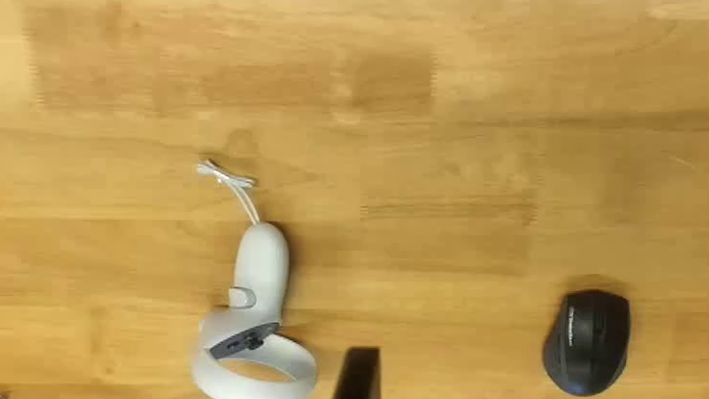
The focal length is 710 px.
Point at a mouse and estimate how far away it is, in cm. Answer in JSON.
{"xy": [589, 343], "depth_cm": 56.9}
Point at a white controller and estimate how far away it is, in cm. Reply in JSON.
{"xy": [261, 275], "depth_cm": 53.6}
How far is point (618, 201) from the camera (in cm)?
54.1
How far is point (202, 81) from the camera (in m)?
0.492
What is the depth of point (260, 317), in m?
0.545
